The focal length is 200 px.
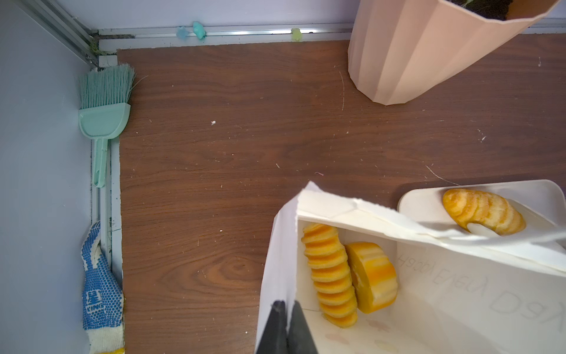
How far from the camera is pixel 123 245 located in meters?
0.329

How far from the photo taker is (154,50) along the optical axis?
1.229 feet

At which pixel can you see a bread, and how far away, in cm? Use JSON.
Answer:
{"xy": [375, 275], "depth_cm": 23.0}

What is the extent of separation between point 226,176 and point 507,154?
0.521 m

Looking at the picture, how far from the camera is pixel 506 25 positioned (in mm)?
180

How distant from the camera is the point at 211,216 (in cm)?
33.8

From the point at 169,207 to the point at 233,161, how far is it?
0.423ft

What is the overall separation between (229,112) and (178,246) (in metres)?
0.236

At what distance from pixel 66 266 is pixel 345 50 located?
1.988 feet

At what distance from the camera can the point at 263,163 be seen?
353 millimetres

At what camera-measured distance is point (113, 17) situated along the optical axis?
353 millimetres

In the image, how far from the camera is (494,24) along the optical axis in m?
0.179

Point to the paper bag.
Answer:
[459,306]

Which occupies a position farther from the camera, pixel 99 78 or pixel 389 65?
pixel 99 78

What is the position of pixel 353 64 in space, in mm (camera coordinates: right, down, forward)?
(123, -199, 342)

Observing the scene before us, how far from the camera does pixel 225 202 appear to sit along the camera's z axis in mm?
342

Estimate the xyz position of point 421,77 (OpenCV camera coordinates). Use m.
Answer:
(0.191, -0.142, 0.273)
